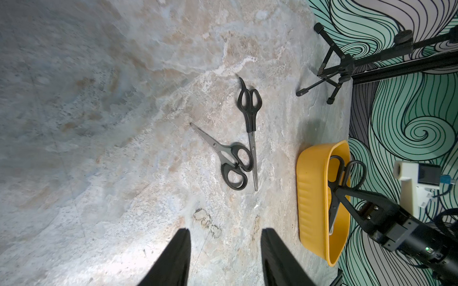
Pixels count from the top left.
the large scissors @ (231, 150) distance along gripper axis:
0.134 m
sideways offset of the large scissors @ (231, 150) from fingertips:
right 0.008 m
